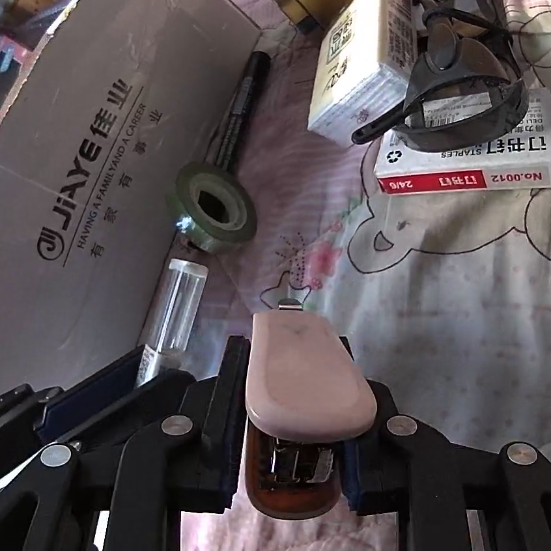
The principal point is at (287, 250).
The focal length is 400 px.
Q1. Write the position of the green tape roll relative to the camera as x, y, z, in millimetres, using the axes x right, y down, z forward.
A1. (-37, -18, 199)

